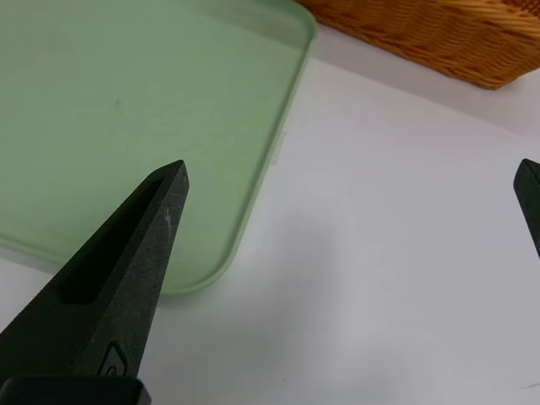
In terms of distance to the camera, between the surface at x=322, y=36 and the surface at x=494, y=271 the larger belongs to the surface at x=322, y=36.
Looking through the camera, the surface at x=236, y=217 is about 265 mm away.
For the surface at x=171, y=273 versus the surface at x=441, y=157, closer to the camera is the surface at x=171, y=273.
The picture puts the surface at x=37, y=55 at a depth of 300 mm.
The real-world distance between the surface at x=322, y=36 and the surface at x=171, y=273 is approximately 240 mm.
